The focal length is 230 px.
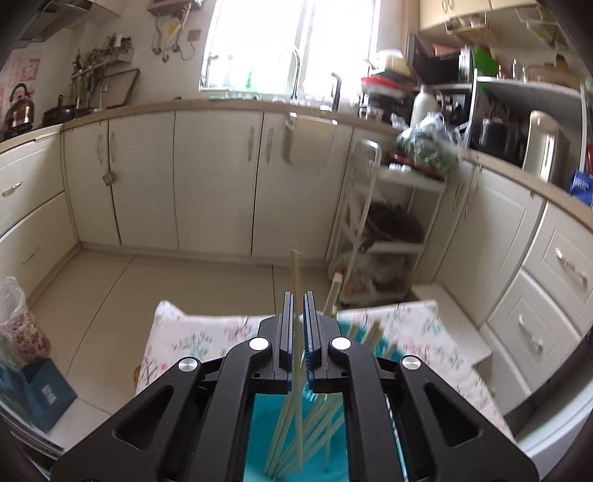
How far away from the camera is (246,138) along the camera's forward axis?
2.741 feet

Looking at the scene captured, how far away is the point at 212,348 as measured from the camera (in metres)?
0.275

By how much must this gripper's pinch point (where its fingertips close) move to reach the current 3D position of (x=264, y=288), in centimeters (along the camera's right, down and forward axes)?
(-13.9, 18.5, 91.2)

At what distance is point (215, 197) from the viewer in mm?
946

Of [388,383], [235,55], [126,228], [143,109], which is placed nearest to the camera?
[388,383]

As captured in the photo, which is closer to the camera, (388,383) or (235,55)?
(388,383)

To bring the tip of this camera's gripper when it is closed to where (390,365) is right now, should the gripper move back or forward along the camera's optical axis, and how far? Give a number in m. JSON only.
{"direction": "back", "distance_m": 0.056}

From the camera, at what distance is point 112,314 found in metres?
0.694

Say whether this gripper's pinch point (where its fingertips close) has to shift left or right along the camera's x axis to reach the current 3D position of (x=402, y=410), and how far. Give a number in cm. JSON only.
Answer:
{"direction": "right", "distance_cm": 3.5}

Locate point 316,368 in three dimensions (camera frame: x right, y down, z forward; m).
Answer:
(0.008, 0.045, 0.071)

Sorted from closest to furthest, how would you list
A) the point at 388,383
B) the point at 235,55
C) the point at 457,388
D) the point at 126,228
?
the point at 388,383 < the point at 457,388 < the point at 126,228 < the point at 235,55

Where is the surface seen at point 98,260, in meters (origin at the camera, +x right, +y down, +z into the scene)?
(-1.110, 0.110, 0.934)

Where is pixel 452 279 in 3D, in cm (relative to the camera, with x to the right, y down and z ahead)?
(61.7, 14.8, 72.9)

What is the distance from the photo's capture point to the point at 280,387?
0.220 ft

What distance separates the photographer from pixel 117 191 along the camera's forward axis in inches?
33.21

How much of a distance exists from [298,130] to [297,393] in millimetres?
773

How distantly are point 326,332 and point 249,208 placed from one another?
0.943 metres

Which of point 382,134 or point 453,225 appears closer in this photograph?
point 453,225

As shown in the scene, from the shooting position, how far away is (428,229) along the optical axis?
2.864 ft

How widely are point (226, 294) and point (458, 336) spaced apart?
0.922 meters

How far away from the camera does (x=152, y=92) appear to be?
3.376 ft

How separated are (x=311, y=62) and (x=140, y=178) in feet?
4.079

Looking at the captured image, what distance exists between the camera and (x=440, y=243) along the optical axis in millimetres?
813

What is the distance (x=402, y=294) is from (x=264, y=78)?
57.91 inches

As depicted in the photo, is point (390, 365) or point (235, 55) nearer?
point (390, 365)

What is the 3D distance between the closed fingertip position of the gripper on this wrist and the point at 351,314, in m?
0.278

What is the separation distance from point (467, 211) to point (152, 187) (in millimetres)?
1309
